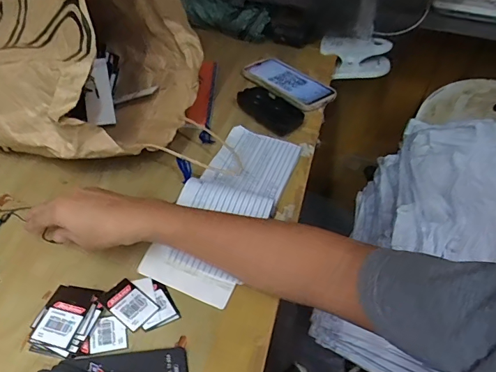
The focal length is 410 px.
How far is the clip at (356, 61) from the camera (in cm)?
79.4
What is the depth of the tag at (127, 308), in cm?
40.0
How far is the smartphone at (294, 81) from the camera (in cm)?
68.9
